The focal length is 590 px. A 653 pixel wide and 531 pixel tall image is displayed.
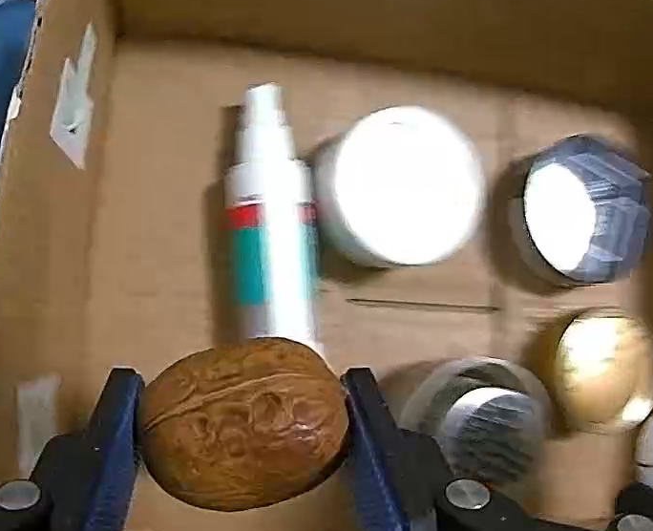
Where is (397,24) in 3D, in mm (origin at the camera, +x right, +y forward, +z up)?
(36, 255, 111)

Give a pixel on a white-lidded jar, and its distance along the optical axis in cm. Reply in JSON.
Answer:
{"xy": [398, 187], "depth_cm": 24.6}

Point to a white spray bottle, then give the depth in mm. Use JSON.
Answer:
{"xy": [268, 221], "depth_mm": 242}

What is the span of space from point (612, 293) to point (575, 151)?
88mm

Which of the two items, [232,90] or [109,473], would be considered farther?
[232,90]

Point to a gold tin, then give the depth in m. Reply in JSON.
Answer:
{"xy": [604, 368], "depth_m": 0.263}

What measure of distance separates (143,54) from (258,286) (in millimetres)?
130

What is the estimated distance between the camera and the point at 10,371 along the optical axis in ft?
0.520

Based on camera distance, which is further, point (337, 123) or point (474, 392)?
point (337, 123)

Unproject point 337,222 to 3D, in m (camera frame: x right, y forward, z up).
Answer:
(0.005, 0.248, 0.018)

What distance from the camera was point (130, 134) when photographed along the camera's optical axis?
0.859 ft

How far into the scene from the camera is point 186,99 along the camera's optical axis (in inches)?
10.54

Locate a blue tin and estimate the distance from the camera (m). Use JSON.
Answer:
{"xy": [581, 207], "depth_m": 0.265}

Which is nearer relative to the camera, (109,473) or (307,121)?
(109,473)

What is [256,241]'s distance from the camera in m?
0.241

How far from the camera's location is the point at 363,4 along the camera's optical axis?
0.795 feet

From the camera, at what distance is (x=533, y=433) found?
229 millimetres

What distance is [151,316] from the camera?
25.7cm

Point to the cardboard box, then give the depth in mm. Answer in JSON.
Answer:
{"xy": [424, 1], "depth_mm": 236}

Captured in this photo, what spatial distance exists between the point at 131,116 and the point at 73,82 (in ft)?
0.215

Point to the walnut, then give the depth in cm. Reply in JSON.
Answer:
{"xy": [242, 422], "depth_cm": 10.1}

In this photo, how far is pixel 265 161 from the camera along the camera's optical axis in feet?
0.807

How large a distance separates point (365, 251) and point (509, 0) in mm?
127
